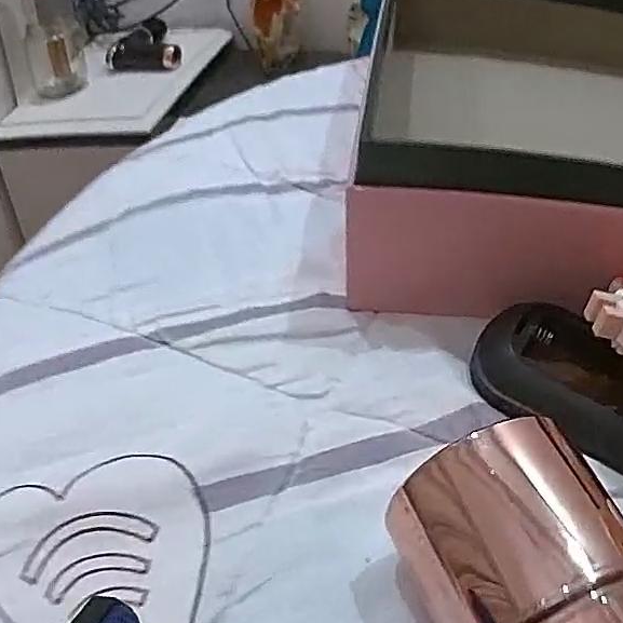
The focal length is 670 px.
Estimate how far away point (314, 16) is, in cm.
102.5
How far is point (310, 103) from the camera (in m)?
0.297
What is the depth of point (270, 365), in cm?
19.0
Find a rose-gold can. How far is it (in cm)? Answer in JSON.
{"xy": [526, 569], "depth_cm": 11.9}
